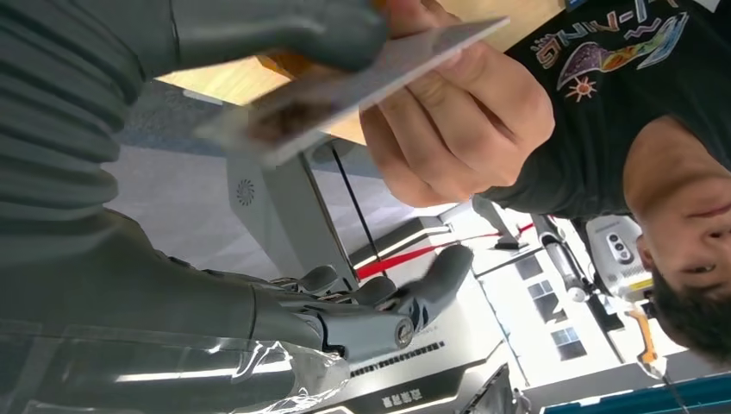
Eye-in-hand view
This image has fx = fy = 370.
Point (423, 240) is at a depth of 4.98 meters.
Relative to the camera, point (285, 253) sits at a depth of 1.19 meters.
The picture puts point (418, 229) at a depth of 5.02 meters.
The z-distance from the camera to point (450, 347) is 4.61 meters.
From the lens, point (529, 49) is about 0.61 meters away.
